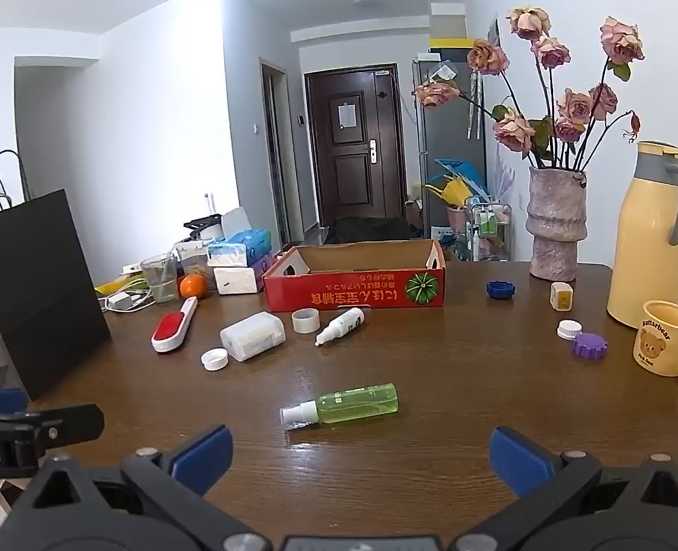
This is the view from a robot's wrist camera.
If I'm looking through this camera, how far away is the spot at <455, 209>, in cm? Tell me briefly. 294 cm from the camera.
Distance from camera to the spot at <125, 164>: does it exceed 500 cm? Nope
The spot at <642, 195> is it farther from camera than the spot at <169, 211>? Nope
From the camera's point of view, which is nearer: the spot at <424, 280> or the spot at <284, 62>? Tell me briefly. Looks like the spot at <424, 280>.
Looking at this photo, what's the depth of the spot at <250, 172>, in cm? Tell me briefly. It's about 341 cm away.
